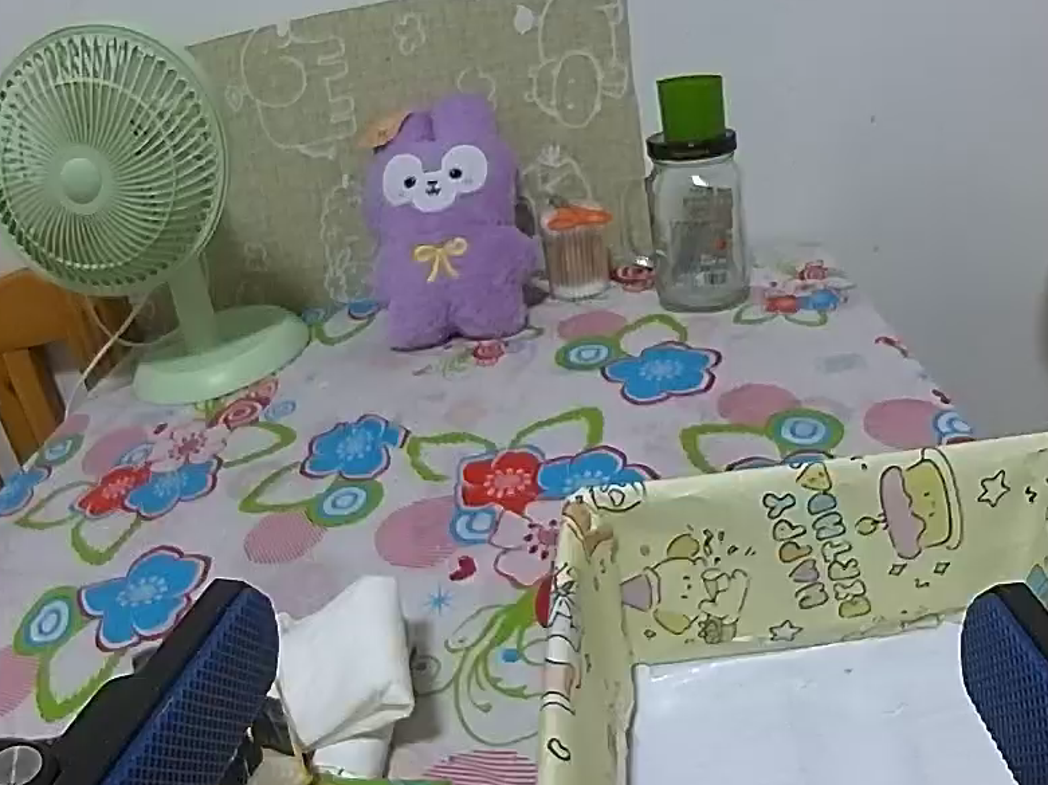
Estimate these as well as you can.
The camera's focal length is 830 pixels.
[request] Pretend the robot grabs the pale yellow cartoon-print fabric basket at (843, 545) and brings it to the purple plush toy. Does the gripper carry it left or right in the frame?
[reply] Left.
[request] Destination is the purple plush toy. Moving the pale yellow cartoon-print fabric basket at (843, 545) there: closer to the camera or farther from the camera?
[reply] Farther.
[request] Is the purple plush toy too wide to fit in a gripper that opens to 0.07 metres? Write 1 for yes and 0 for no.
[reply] 1
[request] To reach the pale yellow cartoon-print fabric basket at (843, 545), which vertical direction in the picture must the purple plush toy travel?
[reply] Down.
